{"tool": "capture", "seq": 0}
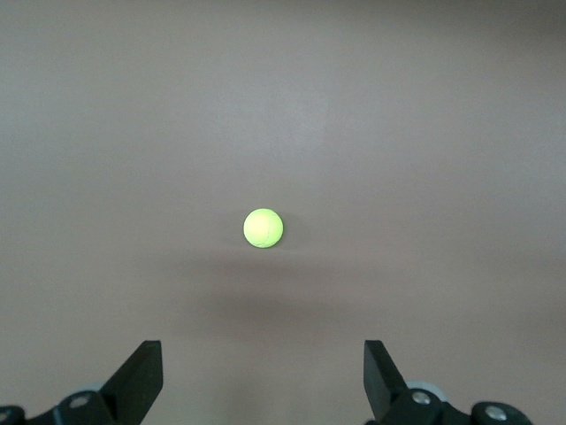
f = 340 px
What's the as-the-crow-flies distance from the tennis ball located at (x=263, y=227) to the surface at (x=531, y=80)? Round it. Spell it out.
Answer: fifty-three centimetres
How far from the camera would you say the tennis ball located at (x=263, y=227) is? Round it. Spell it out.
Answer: fifty-six centimetres
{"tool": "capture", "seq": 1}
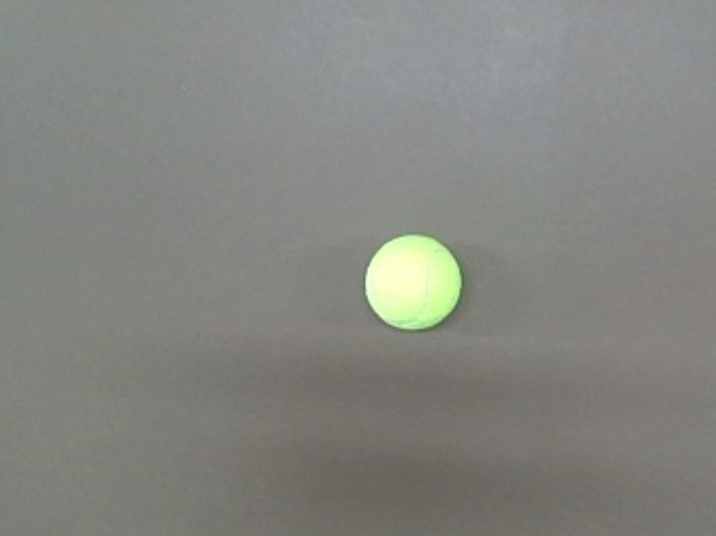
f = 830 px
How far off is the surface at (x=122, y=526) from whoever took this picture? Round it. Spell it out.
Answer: sixty-six centimetres
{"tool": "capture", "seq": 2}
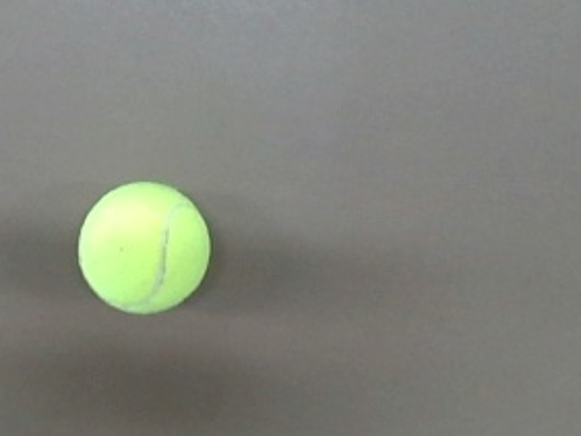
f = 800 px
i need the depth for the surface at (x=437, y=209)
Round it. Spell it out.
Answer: forty-five centimetres
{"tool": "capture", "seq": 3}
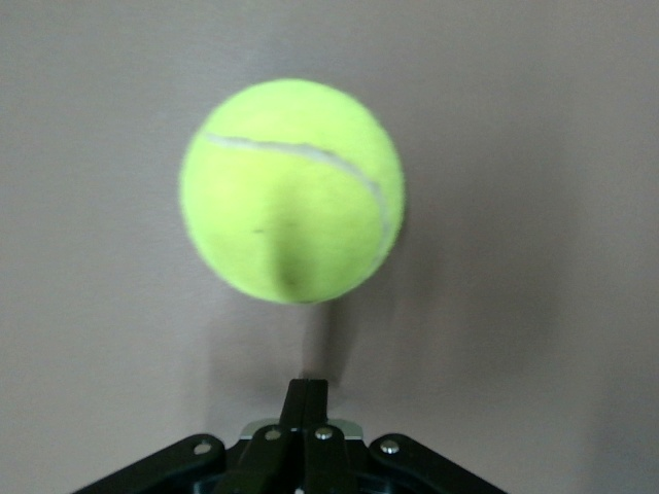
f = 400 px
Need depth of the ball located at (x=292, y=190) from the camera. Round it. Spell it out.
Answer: ten centimetres
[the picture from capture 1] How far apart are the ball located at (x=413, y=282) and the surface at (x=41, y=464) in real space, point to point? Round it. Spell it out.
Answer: thirty-three centimetres
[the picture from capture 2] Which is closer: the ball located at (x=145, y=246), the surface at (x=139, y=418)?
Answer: the ball located at (x=145, y=246)
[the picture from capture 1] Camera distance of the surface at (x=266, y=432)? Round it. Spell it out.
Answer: sixty-four centimetres
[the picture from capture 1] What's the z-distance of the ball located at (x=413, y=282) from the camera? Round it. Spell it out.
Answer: fifty-six centimetres
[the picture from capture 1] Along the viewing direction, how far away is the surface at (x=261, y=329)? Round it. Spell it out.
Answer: sixty-three centimetres
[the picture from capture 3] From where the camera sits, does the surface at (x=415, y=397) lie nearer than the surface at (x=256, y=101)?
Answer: no
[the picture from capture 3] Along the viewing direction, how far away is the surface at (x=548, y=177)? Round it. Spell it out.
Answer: fifteen centimetres
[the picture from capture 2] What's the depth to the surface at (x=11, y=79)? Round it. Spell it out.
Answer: forty-one centimetres
